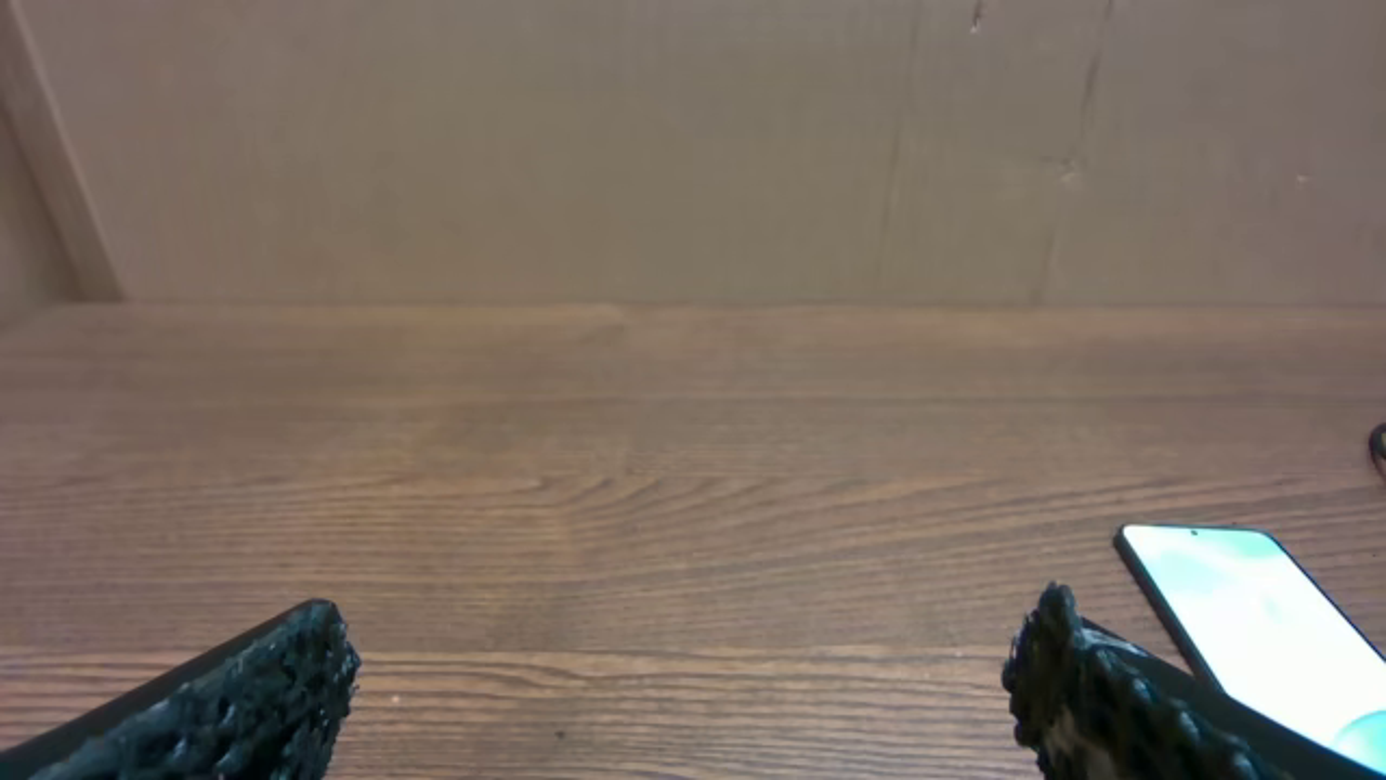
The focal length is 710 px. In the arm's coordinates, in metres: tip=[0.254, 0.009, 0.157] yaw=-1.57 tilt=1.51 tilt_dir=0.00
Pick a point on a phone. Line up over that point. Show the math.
Phone: at (1267, 640)
Going straight down, the gripper lands: below the image
Error right in the image ≈ 0.247 m
Error up in the image ≈ 0.139 m
Image right, in the arm's axes = (cos(yaw), sin(yaw)) = (cos(-1.57), sin(-1.57)) = (0.001, -1.000)
Image up, in the arm's axes = (-sin(yaw), cos(yaw)) = (1.000, 0.001)
Move = error right × image right + error up × image up = 0.247 × (0.001, -1.000) + 0.139 × (1.000, 0.001) = (0.139, -0.247) m
Target = tip + move = (0.254, 0.009) + (0.139, -0.247) = (0.393, -0.238) m
Length of the move = √(0.139² + (-0.247)²) = 0.283 m
Already lined up (within 0.02 m)? 0.283 ≥ 0.02, so no
